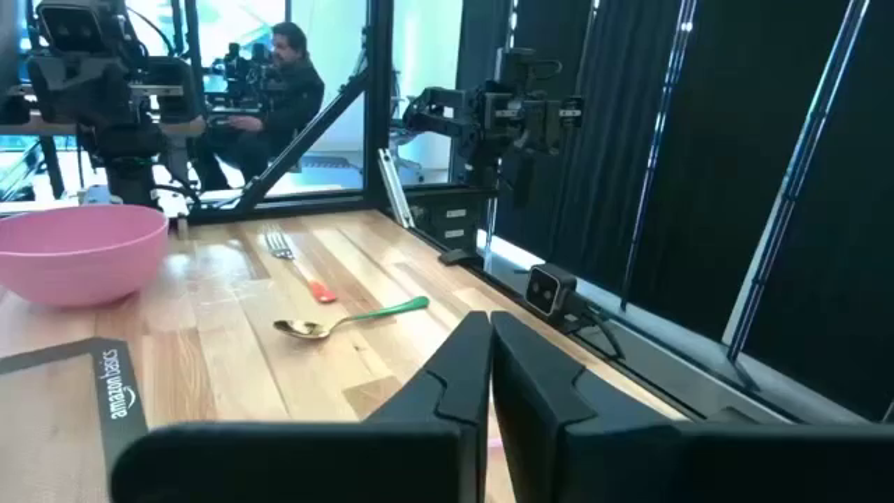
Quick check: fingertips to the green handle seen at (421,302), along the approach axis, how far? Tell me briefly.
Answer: 14.4 in or so.
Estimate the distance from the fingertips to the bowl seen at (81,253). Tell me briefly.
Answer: The fingertips are 17.1 in from the bowl seen at (81,253).
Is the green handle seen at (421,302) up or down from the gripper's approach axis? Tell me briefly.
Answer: Move down.
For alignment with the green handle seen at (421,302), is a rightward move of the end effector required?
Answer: no
